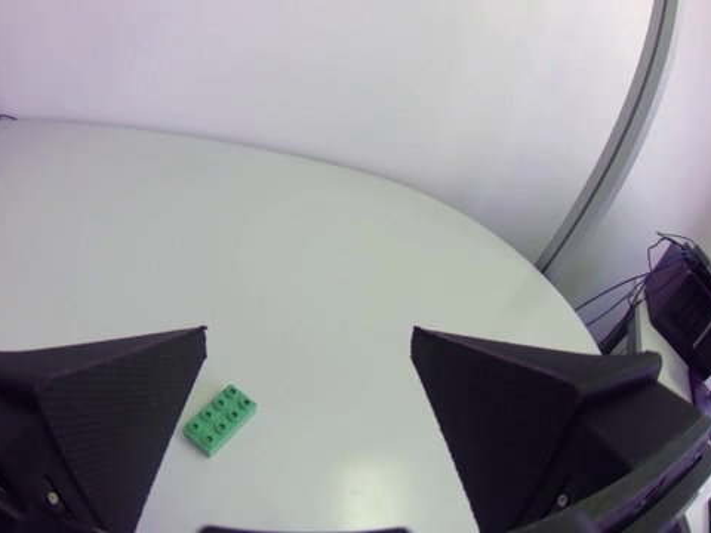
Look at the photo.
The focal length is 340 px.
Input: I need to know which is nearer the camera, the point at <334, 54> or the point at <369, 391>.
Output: That's the point at <369, 391>.
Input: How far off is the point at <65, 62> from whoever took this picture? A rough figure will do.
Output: It's 47 cm away.
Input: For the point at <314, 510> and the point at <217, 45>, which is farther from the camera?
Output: I'd go with the point at <217, 45>.
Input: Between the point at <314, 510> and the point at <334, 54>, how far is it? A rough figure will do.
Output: It's about 71 cm.
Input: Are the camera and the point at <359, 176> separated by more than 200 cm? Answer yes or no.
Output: no
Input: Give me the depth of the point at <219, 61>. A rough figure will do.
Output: It's roughly 56 cm from the lens.
